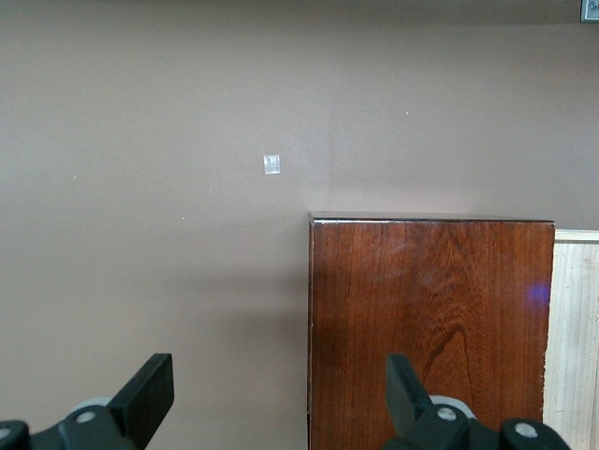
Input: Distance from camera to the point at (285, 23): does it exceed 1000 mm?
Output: no
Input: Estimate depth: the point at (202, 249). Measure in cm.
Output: I'd say 58.4 cm.
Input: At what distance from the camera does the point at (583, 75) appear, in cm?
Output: I'd estimate 57.5 cm.
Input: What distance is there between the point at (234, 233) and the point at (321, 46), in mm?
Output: That's roughly 324 mm.
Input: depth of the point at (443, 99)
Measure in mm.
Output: 574 mm.
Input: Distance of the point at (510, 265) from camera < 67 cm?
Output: yes
